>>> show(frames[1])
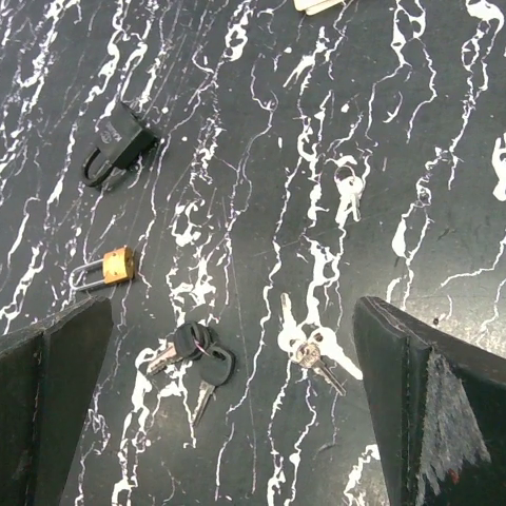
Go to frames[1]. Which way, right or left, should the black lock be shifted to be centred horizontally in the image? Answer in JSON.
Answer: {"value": "right"}
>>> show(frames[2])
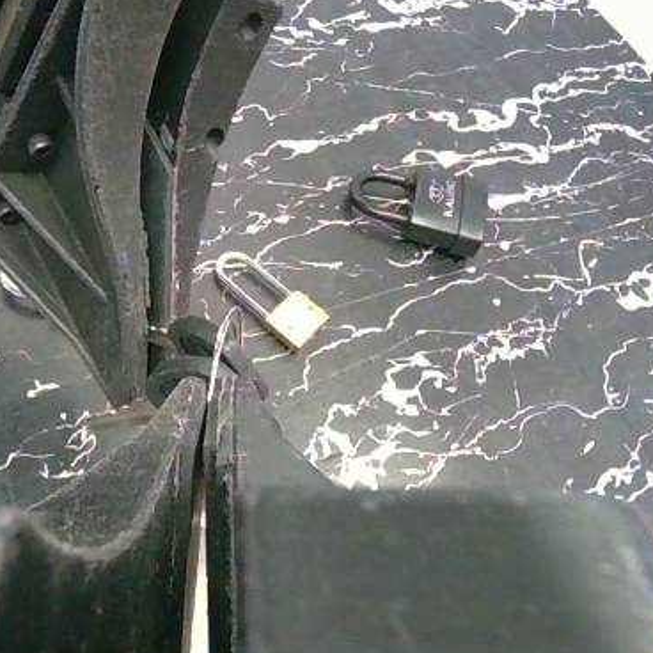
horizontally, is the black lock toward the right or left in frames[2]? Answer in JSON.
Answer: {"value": "right"}
